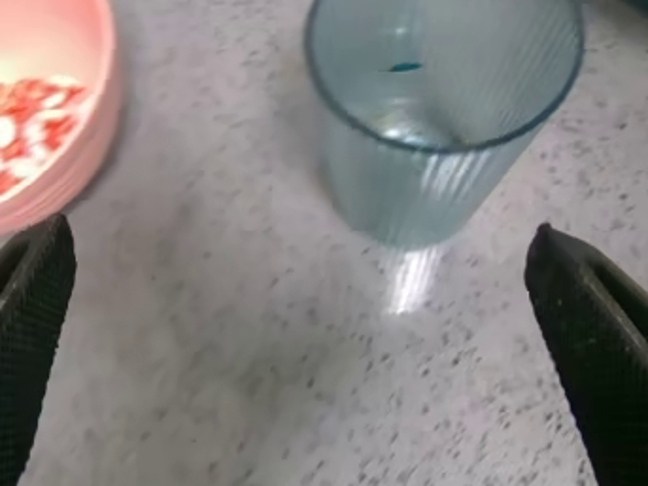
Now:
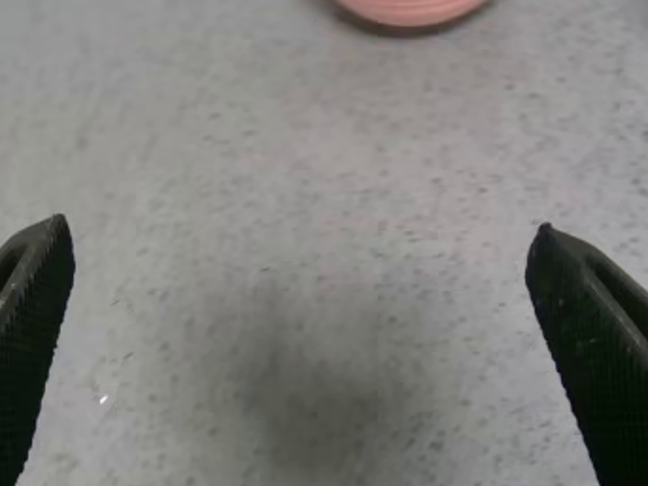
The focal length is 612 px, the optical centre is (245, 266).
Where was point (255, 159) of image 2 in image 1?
out of view
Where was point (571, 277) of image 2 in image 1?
on the gripper
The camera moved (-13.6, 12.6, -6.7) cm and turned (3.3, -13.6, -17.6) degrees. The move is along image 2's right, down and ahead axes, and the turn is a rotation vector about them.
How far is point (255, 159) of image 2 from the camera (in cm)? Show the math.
Match in image 1: out of view, so can't triangulate
Estimated depth ≈ 38.6 cm
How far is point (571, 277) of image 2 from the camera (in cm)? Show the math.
Match in image 1: it moves with the camera, so can't triangulate
Estimated depth ≈ 10.5 cm
